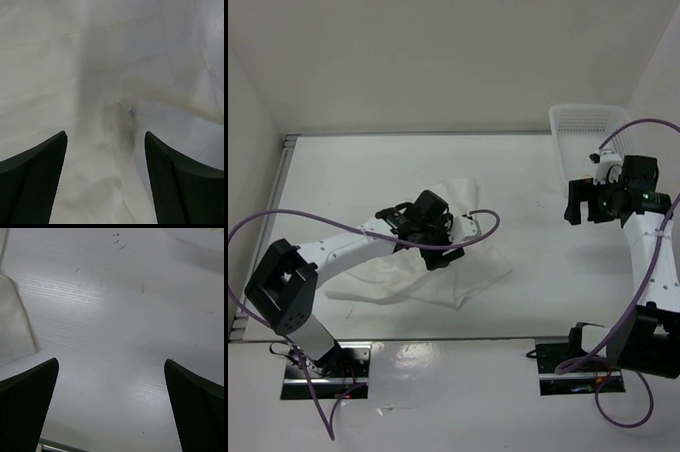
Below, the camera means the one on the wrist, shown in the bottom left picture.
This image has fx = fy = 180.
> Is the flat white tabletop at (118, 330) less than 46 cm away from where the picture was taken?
yes
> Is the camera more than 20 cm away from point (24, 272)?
yes
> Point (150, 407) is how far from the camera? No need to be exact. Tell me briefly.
In camera coordinates, point (150, 407) has a depth of 34 cm.
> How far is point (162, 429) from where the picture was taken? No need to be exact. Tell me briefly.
The range from the camera to point (162, 429) is 34 cm.
